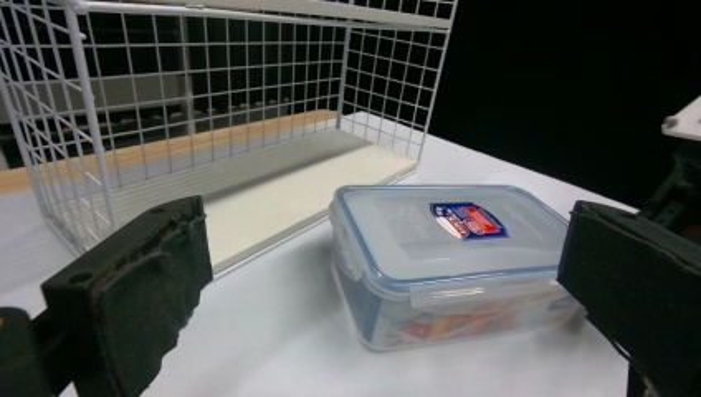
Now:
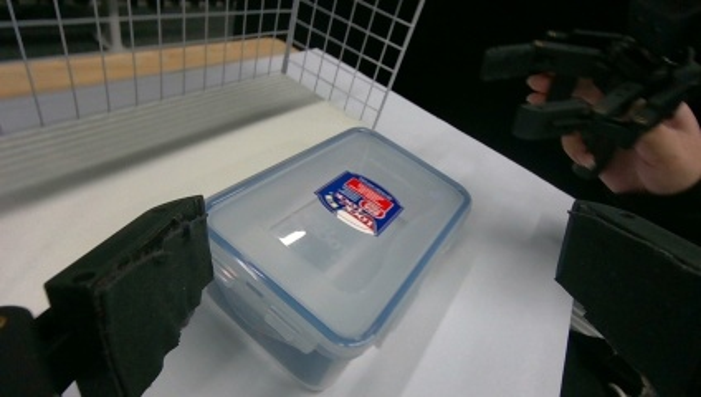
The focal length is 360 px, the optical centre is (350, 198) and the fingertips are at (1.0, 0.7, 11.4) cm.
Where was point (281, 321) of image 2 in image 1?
[351, 255]
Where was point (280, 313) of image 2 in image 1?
[352, 250]
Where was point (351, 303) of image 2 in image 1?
[407, 263]
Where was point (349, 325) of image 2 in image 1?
[395, 271]
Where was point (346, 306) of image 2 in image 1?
[401, 263]
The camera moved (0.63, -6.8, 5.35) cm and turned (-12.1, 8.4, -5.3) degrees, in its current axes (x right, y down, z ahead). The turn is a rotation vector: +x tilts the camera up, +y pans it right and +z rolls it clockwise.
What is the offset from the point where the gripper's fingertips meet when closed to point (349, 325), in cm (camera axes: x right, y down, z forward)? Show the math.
In image 1: (395, 271)
Lens distortion: small
With the camera's turn undone = (395, 271) rotated by (12.1, -8.4, 5.3) degrees = (338, 195)
Disparity in y = 195 - 325 = -130 px
Pixels from centre = 195 - 198 = -3 px
Depth = (focal length * move down - pixels from centre * move ahead) / disparity = (360 * (-6.8) - (-3) * 5.35) / (-130) = (-2448 - (-16.05)) / (-130) = -2431.95 / (-130) = 18.7 cm
Right of the camera = (x - centre x) * depth / focal length = (349 - 350) * 18.7 / 360 = -0.1 cm
Down from the camera = (y - centre y) * depth / focal length = (325 - 198) * 18.7 / 360 = 6.6 cm
Offset = (right, down, depth) - fingertips = (-0.1, 6.6, 18.7) - (1.0, 0.7, 11.4) = (-1.1, 5.9, 7.3) cm
Between the fingers? no
